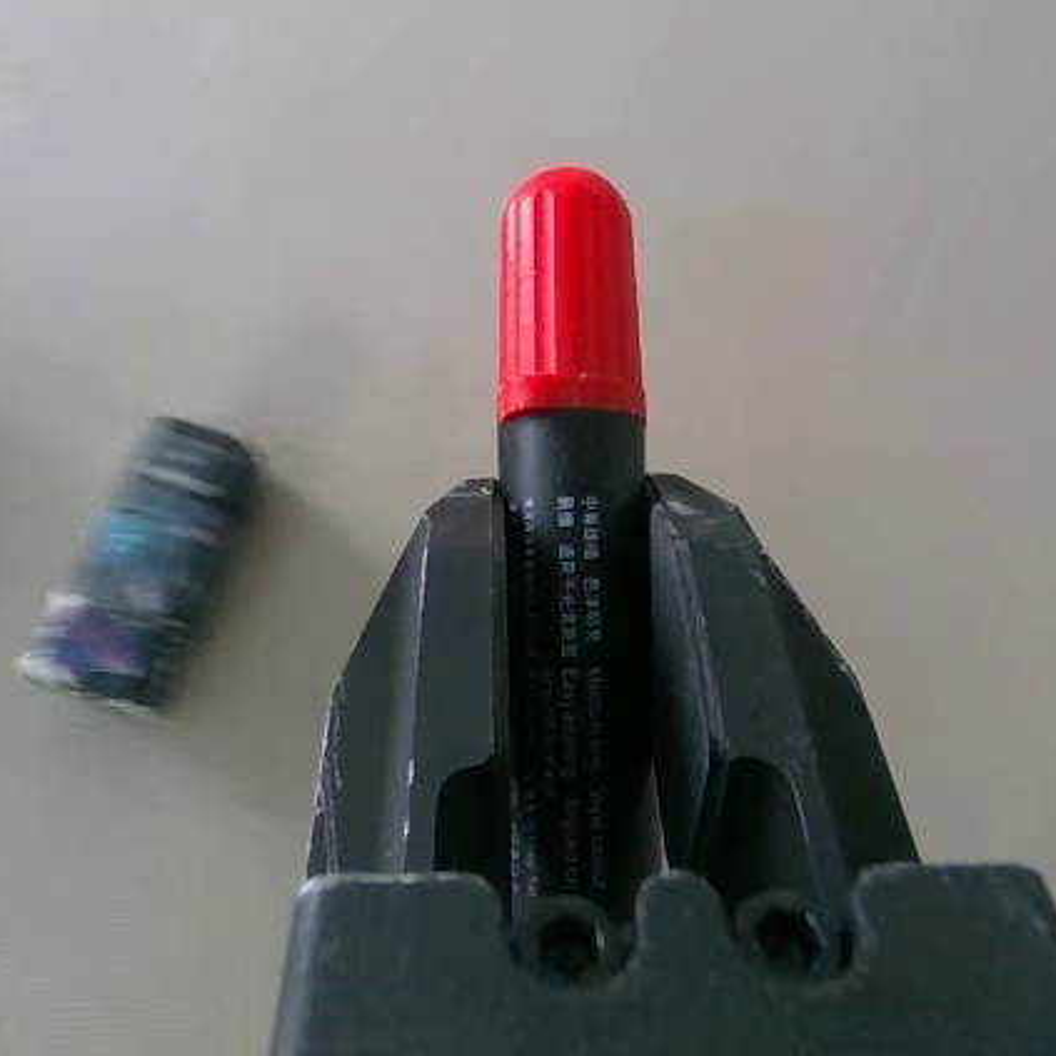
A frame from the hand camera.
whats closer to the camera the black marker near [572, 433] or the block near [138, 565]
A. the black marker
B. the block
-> A.
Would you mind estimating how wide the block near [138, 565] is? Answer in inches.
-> 0.8in.
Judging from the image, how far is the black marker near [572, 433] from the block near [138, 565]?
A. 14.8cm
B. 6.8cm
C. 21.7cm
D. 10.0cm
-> B.
